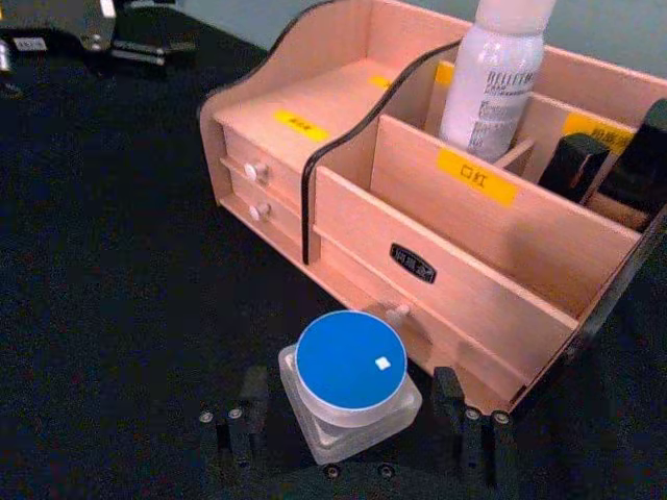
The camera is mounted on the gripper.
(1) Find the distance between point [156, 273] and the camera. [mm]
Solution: It's roughly 300 millimetres from the lens.
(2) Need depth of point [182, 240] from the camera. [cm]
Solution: Somewhere near 32.5 centimetres.
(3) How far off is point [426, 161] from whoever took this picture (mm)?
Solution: The depth is 254 millimetres.
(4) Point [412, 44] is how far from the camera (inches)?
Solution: It's about 13.7 inches away.
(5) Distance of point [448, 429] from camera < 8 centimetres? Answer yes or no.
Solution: no
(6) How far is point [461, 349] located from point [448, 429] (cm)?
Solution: It's about 10.5 centimetres.
